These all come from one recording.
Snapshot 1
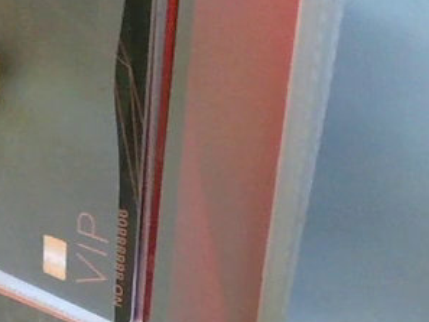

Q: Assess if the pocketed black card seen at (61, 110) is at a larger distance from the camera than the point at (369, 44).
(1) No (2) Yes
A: (2)
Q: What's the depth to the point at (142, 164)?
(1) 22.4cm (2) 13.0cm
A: (2)
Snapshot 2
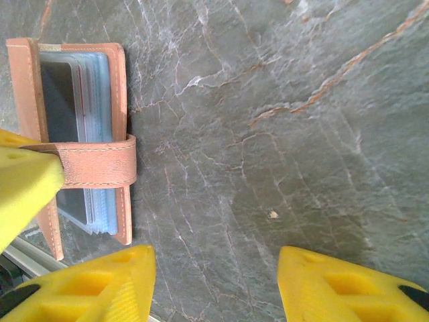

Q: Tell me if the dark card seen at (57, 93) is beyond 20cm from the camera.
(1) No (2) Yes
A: (1)
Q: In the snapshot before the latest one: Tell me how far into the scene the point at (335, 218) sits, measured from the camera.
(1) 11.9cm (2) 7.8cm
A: (1)
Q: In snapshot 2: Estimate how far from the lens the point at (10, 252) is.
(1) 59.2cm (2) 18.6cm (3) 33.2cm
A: (3)
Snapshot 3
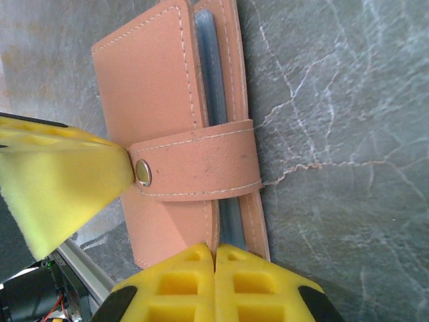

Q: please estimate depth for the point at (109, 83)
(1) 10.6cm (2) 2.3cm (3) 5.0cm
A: (1)
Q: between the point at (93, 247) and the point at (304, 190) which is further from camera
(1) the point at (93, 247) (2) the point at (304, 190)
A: (1)
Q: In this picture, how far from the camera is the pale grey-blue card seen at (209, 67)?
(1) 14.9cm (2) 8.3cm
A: (2)
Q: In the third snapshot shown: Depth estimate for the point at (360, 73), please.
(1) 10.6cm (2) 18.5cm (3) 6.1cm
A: (3)
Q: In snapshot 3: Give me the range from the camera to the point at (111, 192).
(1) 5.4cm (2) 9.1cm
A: (2)
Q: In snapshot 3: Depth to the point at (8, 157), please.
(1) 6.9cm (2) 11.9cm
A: (1)
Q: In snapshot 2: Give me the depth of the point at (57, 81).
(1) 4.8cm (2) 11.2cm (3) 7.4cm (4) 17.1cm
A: (2)
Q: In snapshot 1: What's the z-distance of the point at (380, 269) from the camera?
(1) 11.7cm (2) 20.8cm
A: (1)
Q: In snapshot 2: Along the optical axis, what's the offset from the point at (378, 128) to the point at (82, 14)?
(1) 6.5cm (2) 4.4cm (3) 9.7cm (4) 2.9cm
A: (1)
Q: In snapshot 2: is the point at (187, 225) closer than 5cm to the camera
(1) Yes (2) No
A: (2)
